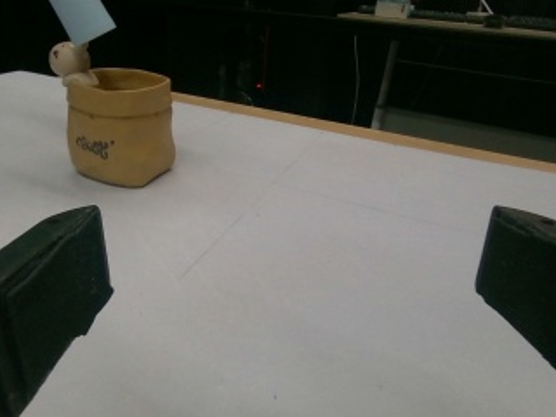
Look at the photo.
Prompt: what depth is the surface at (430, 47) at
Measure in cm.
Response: 150.9

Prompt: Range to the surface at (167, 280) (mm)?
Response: 209

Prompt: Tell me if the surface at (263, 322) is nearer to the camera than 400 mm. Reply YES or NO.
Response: YES

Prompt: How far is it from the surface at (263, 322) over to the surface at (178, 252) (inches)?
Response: 2.9

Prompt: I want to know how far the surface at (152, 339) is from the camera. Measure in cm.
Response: 17.4

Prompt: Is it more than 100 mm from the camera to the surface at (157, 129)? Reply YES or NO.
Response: YES

